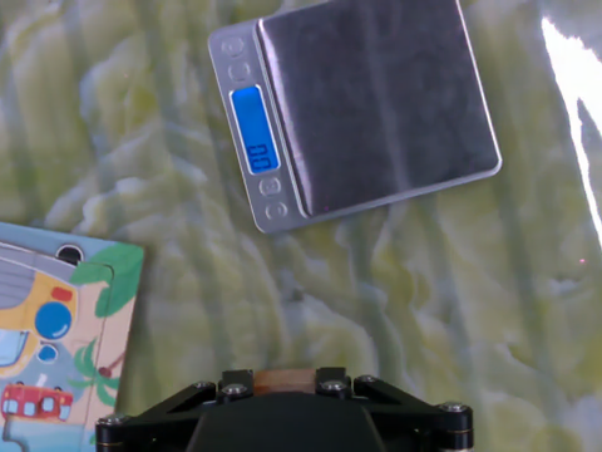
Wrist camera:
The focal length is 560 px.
Input: What's the z-distance of the scale at (x=365, y=107) from the camera in centimetres? Leave out the unit.
Output: 28.6
Input: The spot at (x=264, y=150) is how far from the camera in centimetres? Leave out the unit.
Output: 28.8
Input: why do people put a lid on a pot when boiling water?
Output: It traps heat and steam so the water boils faster.
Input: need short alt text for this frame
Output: Wrist-camera view of a digital scale and part of a colorful picture board on a green and white marbled surface.
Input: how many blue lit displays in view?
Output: just one
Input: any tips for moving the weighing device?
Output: grip the sides, don't press on the platform
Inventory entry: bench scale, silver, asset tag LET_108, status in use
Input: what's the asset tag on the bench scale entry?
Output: LET_108
